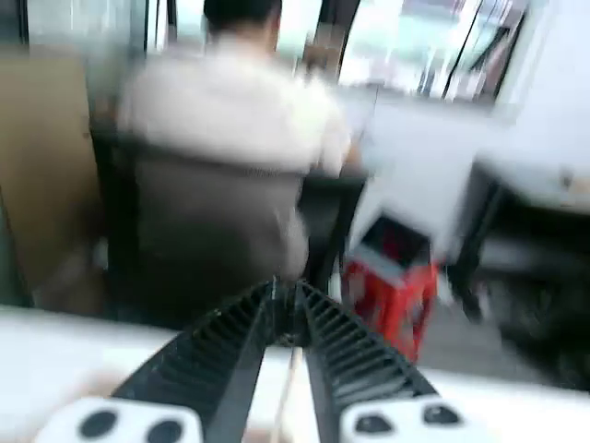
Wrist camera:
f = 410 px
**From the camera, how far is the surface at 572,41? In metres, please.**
1.819

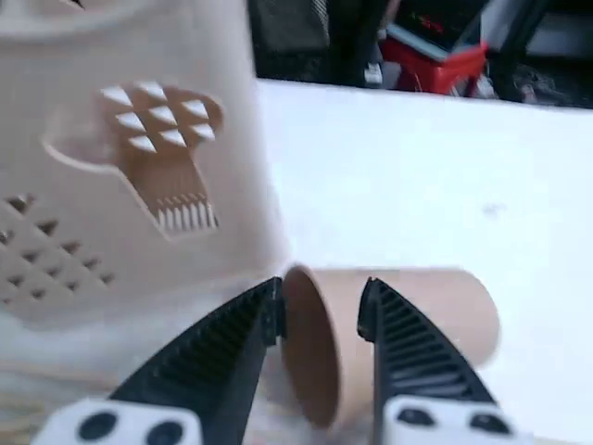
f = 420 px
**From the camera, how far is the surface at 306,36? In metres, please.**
0.669

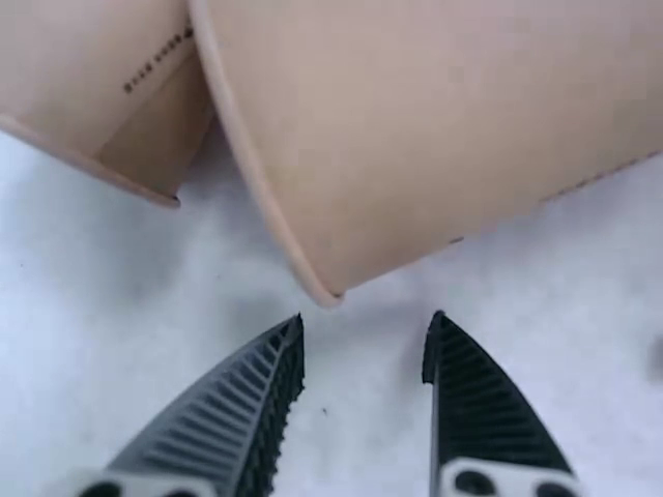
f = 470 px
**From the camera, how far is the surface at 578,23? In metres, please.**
0.067

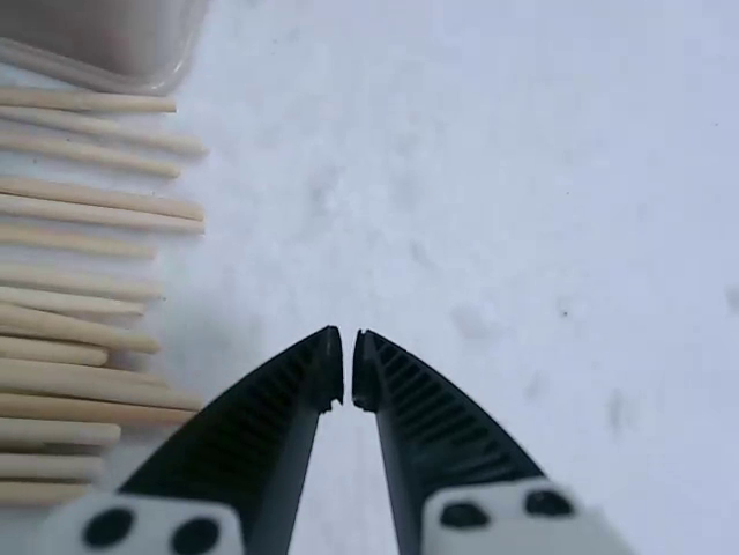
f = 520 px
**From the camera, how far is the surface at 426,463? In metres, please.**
0.089

